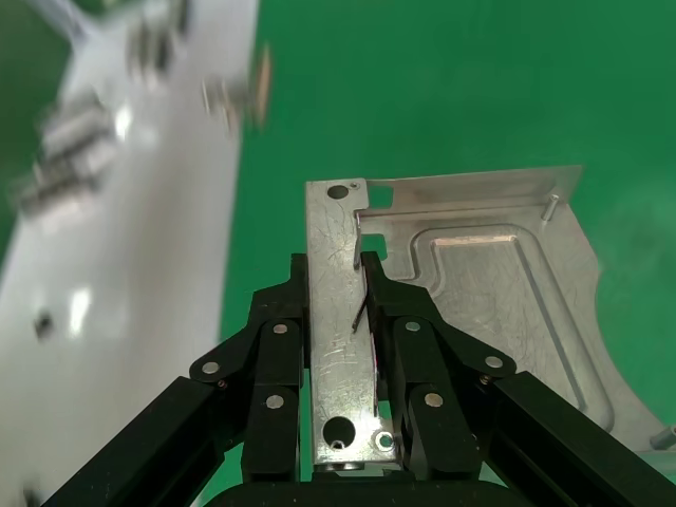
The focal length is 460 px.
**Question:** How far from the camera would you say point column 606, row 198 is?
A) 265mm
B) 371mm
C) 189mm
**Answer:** A)

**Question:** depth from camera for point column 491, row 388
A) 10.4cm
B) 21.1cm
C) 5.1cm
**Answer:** A)

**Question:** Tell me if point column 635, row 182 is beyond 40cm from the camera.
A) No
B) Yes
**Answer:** A)

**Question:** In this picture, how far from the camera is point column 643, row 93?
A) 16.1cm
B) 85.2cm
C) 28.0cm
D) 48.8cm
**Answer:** C)

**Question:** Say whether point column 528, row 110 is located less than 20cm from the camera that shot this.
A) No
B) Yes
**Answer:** A)

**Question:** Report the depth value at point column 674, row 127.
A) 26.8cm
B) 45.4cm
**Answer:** A)

